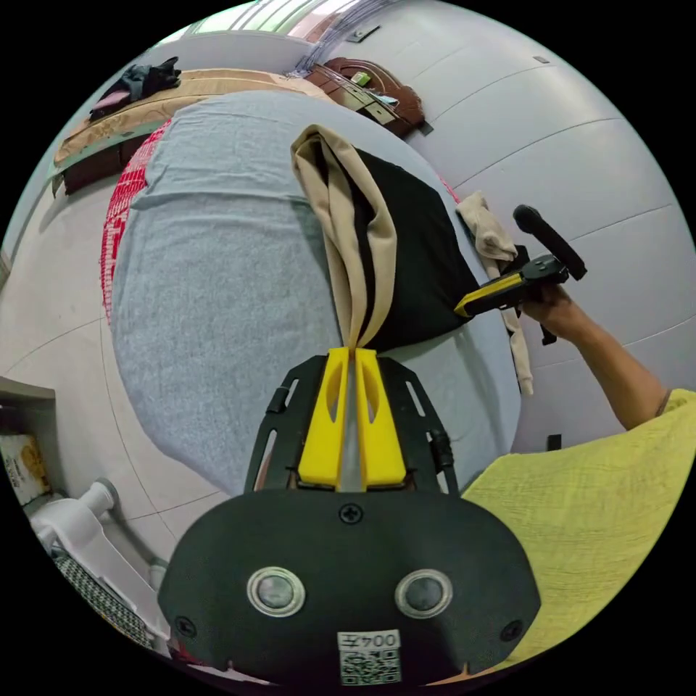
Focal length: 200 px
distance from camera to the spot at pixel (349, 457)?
~18.4 cm
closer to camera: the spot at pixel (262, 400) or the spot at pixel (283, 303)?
the spot at pixel (262, 400)
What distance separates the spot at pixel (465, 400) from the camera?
~34.2 cm
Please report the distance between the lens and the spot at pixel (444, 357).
~32.3 cm
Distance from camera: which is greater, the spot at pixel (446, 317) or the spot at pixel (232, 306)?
the spot at pixel (446, 317)
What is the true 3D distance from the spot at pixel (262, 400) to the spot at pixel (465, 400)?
~34.6 cm
